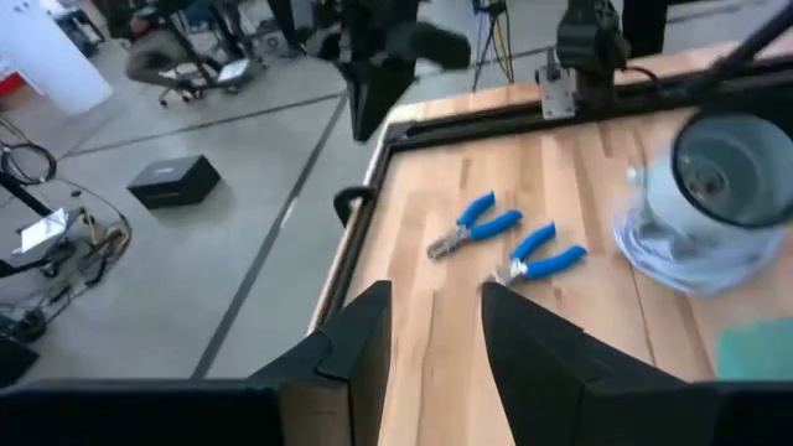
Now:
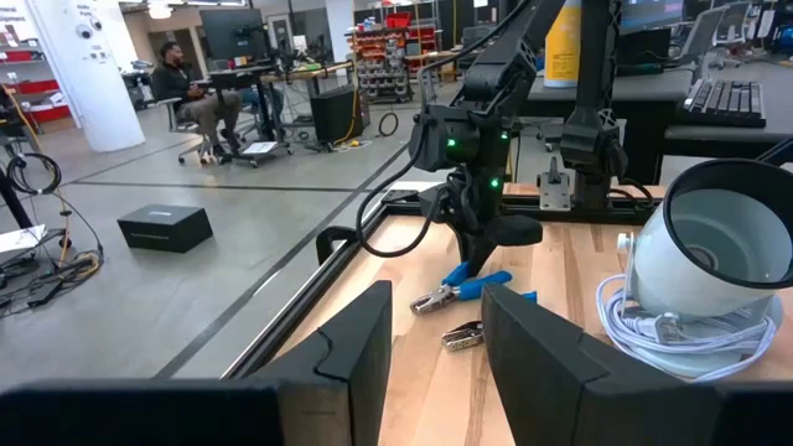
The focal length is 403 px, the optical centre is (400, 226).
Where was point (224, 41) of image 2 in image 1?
out of view
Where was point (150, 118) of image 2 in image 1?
[107, 61]
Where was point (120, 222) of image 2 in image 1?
[131, 188]
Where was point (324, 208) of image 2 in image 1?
[319, 122]
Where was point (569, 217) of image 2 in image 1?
[574, 120]
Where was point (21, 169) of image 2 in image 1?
[14, 162]
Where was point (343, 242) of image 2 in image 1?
[360, 200]
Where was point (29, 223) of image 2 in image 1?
[47, 210]
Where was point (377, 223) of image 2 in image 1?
[385, 167]
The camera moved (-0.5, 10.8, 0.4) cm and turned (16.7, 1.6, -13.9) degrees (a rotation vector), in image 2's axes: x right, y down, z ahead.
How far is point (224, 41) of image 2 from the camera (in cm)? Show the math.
Match in image 1: out of view, so can't triangulate
Depth ~ 361.5 cm
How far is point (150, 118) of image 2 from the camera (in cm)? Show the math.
Match in image 1: (107, 61)
Lens distortion: small
Corrected for the turn = (107, 61) rotated by (-16.7, -1.6, 13.9) degrees = (149, 124)
Shift in y = 124 - 118 = 6 px, too small to triangulate
Depth ~ 583.4 cm
